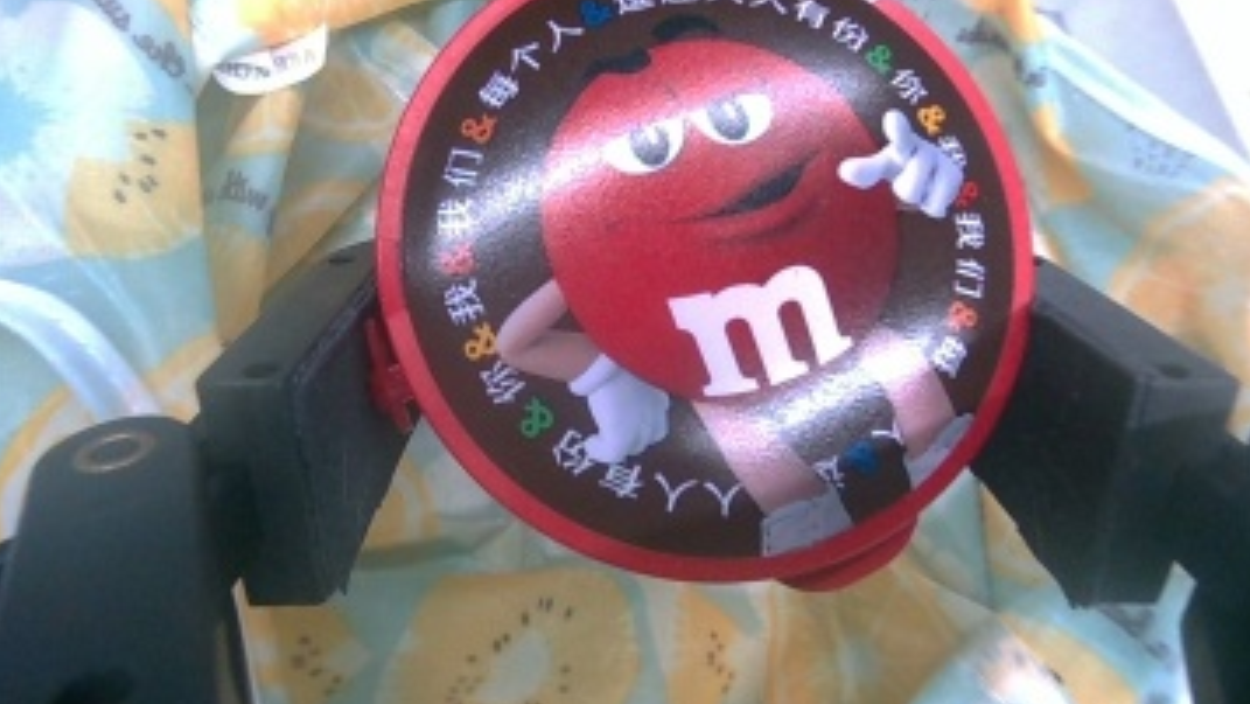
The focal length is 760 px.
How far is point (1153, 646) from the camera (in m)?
0.127
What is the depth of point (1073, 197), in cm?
17.1
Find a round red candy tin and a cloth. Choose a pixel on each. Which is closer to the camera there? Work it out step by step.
Round red candy tin: pixel (702, 236), depth ≈ 6.9 cm
Cloth: pixel (134, 148), depth ≈ 11.2 cm
Comparison: 6.9 < 11.2
Closer to the camera: round red candy tin
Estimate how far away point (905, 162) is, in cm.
7.3
